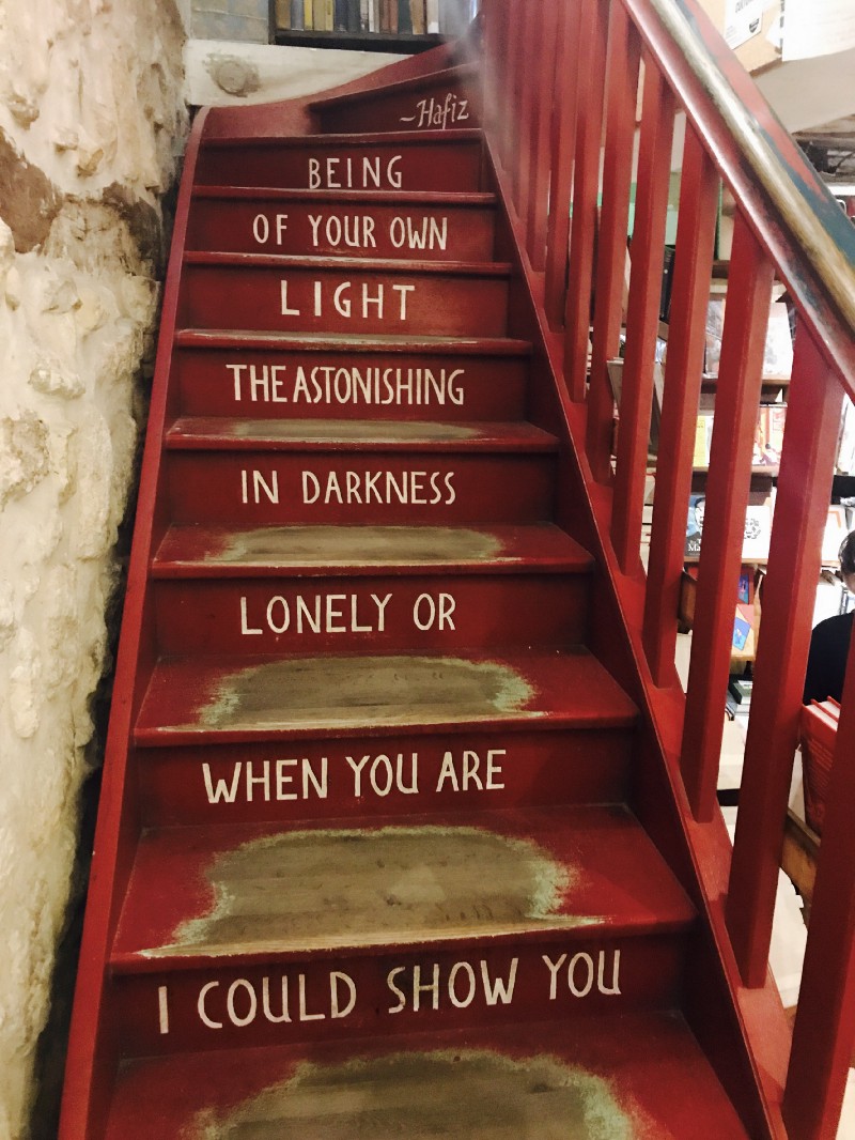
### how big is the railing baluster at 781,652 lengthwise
Approx. 0.73 m.

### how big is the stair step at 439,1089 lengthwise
Approx. 0.70 m.

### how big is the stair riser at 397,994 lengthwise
Approx. 0.70 m.

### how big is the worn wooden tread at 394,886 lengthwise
Approx. 0.69 m.

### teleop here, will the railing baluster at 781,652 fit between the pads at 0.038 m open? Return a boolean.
False

